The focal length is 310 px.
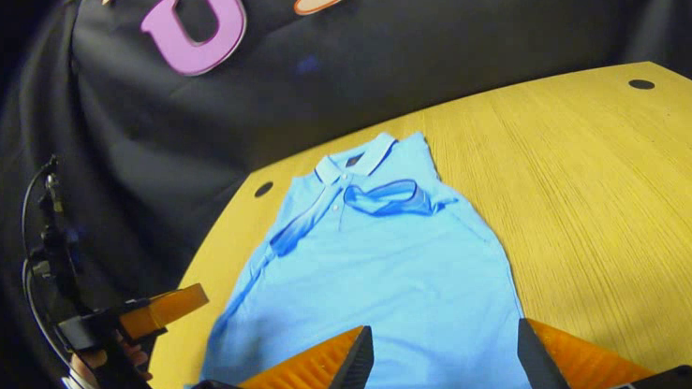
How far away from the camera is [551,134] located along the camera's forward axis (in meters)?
0.333

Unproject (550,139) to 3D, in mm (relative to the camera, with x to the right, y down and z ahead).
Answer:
(264, -87, 324)

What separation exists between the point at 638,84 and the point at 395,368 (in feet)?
2.077

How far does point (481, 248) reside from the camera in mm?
252

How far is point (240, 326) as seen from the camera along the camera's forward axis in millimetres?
333

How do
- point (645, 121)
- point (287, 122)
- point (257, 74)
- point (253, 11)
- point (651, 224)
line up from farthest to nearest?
point (287, 122) → point (257, 74) → point (253, 11) → point (645, 121) → point (651, 224)

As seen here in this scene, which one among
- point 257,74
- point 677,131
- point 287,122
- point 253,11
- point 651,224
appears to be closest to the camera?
point 651,224

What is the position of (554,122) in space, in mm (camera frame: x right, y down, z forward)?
(296, -127, 349)

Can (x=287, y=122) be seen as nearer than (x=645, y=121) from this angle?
No

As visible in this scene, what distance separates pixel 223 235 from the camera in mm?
576

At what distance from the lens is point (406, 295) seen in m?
0.257

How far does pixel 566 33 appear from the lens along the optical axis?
1.371 feet

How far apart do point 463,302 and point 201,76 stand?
730 millimetres

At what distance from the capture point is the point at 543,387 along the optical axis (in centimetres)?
7.4

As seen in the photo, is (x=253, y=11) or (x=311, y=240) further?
(x=253, y=11)

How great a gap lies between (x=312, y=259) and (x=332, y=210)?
9.3 cm

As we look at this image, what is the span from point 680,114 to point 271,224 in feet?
2.270

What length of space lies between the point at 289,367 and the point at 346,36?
606 mm

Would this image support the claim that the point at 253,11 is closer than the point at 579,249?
No

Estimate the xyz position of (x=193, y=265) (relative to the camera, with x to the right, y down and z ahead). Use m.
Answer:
(-0.329, 0.154, 0.552)

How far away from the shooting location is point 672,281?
11.2 centimetres

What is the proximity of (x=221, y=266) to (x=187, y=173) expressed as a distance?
0.438 m

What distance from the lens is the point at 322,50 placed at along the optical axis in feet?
1.821
